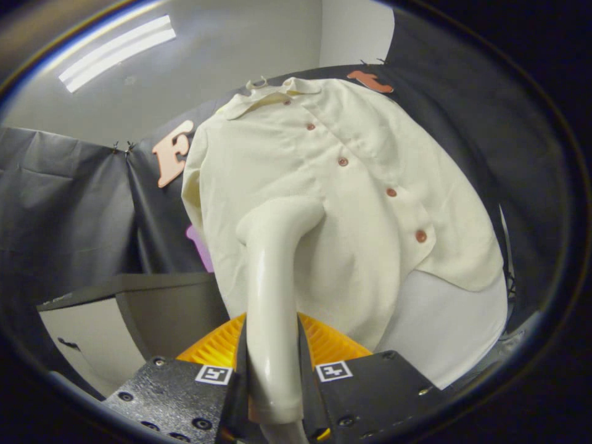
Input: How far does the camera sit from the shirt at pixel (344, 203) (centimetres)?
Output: The depth is 24.7 cm.
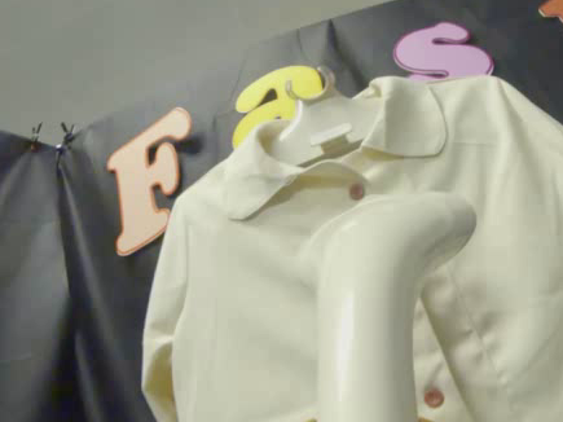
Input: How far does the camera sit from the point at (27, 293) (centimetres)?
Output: The depth is 81.3 cm.
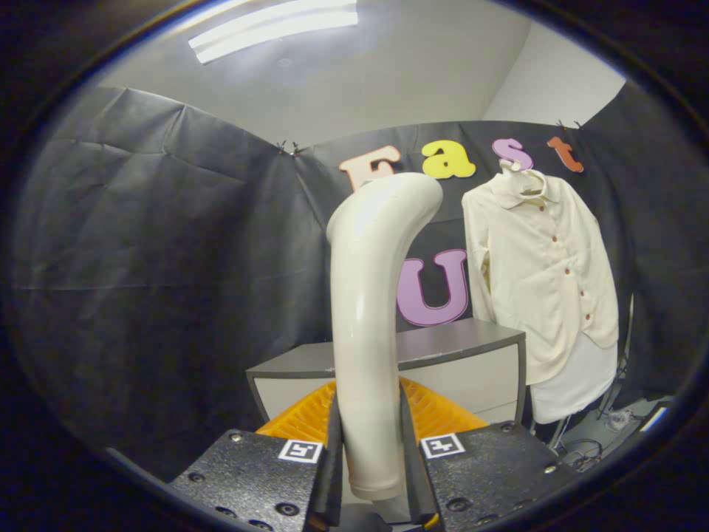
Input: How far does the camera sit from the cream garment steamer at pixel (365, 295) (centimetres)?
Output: The depth is 11.3 cm.
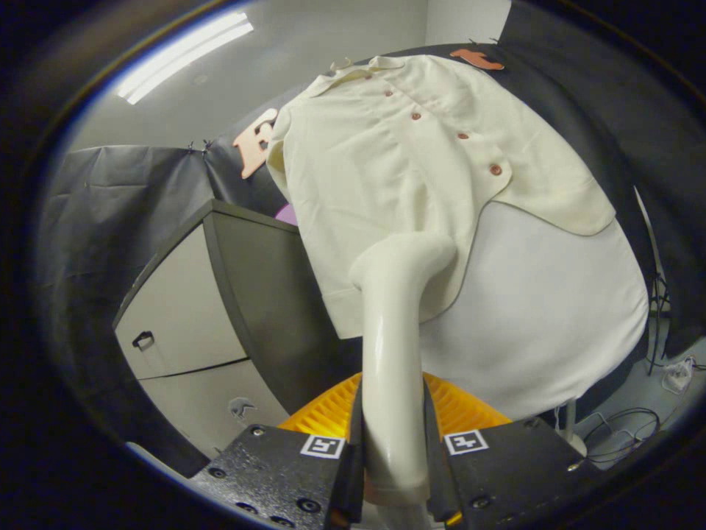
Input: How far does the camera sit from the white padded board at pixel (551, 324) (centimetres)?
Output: The depth is 16.9 cm.
